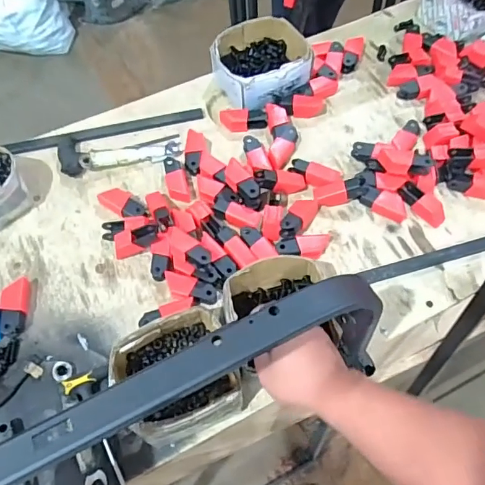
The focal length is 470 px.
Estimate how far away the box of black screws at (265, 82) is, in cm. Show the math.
Opposite edges: (217, 85), (305, 38)
Physical size ~ 19.2 cm
Size in the image = sqrt((305 - 217)**2 + (85 - 38)**2) = 100 px
Distance = focal length * physical size / size in the image = 470 * 19.2 / 100 = 90.2 cm
